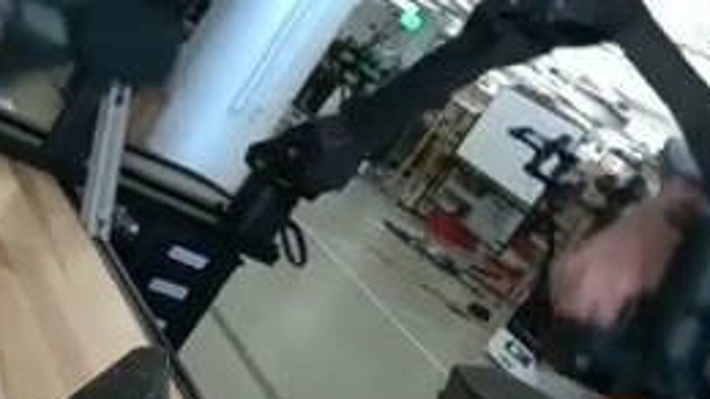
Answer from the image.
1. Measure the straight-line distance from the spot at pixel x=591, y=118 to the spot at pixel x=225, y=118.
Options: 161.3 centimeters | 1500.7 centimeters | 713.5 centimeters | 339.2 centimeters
161.3 centimeters
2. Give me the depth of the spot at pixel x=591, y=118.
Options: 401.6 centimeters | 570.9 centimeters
401.6 centimeters
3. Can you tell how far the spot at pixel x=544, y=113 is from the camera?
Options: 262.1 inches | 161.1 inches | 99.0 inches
161.1 inches
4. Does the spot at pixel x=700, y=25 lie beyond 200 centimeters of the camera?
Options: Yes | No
Yes
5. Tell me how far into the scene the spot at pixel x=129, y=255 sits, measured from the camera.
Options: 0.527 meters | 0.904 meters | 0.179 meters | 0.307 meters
0.904 meters
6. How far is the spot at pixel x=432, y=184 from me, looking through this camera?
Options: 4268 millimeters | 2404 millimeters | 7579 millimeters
4268 millimeters
